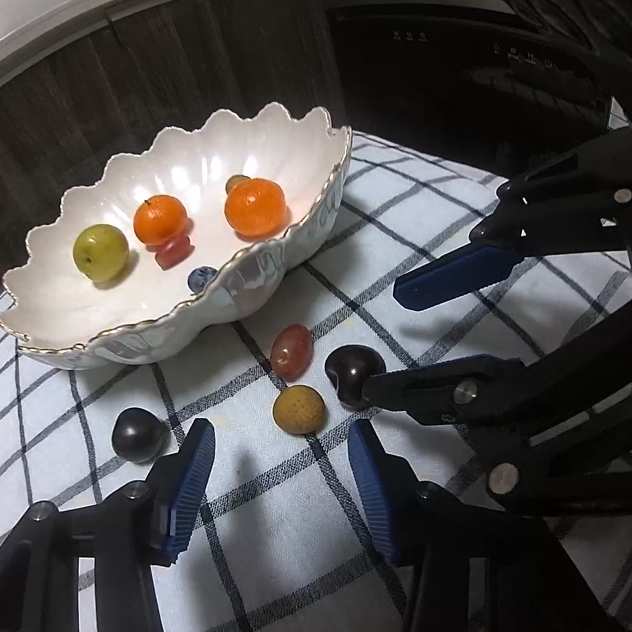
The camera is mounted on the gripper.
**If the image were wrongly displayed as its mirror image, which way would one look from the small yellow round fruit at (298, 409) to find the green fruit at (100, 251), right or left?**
Right.

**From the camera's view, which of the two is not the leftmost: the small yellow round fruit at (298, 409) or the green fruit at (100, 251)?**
The small yellow round fruit.

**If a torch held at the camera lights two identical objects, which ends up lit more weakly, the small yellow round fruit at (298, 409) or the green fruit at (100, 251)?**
The green fruit.

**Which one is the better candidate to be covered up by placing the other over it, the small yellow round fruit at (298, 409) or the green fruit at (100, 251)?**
The small yellow round fruit.

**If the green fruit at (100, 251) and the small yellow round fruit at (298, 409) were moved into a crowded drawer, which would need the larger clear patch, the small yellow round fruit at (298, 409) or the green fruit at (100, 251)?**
The green fruit.

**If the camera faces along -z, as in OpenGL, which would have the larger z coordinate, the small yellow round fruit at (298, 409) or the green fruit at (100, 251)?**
The small yellow round fruit.

